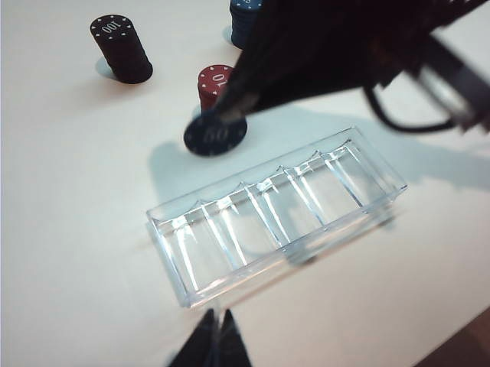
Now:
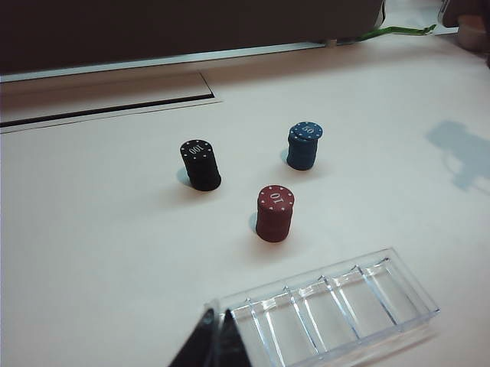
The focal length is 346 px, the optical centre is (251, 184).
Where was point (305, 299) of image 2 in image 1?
[264, 193]
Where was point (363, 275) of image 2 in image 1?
[325, 160]
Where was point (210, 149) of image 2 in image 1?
[129, 25]
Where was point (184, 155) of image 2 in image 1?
[97, 35]
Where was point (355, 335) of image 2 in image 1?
[319, 222]
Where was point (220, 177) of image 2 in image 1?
[151, 65]
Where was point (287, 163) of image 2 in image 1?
[232, 42]
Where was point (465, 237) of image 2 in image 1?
[432, 108]
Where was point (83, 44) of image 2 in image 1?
out of view
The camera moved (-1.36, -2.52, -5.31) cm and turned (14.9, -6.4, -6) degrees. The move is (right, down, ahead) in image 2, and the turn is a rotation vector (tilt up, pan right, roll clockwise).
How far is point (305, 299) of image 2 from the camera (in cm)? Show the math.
In image 1: (264, 193)
Lens distortion: small
Corrected for the turn = (264, 193) rotated by (-14.9, 6.4, 6) degrees = (299, 290)
Parallax in y = 290 − 299 = -9 px, too small to triangulate
Depth by eye ≈ 34.3 cm
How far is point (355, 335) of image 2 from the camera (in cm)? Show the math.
In image 1: (319, 222)
Lens distortion: small
Corrected for the turn = (319, 222) rotated by (-14.9, 6.4, 6) degrees = (357, 331)
Parallax in y = 331 − 335 = -4 px, too small to triangulate
Depth by eye ≈ 32.0 cm
